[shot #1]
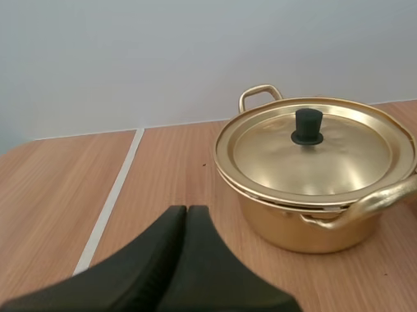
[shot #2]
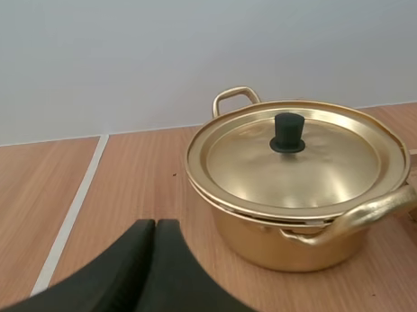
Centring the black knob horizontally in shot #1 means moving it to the left.
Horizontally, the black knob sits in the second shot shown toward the right.
